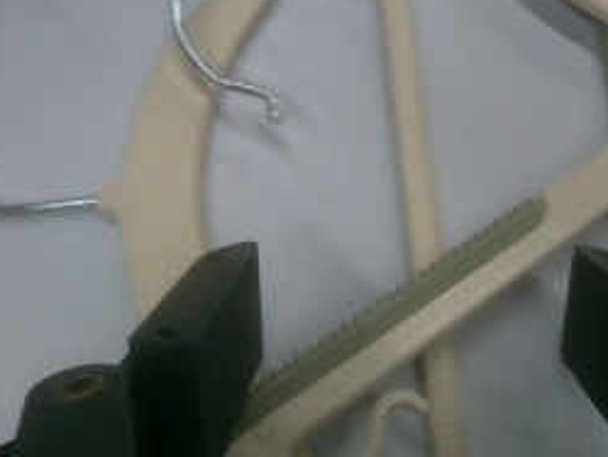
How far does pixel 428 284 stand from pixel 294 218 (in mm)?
35

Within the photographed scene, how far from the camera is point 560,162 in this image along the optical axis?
11.7cm

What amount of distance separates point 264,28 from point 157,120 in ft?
0.121

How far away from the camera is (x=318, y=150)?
12.8cm

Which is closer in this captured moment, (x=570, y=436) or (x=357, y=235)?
(x=570, y=436)

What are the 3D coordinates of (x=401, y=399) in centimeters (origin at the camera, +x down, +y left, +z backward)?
(3.5, -2.0, -10.6)

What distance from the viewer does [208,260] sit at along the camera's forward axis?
0.302ft

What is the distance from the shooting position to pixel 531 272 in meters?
0.110

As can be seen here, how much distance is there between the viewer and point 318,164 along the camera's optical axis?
0.127 metres

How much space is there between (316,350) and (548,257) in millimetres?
53

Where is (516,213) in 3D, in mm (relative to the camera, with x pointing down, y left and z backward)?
(-3, -46, -112)

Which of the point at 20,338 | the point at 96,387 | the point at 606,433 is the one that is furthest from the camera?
the point at 20,338

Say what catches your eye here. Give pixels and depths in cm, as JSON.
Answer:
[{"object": "ribbed strip", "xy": [423, 284], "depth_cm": 10.9}]

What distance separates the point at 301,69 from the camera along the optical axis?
13.6 centimetres

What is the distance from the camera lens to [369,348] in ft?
0.346

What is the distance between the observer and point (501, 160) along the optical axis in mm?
119

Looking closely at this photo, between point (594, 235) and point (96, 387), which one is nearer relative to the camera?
point (96, 387)
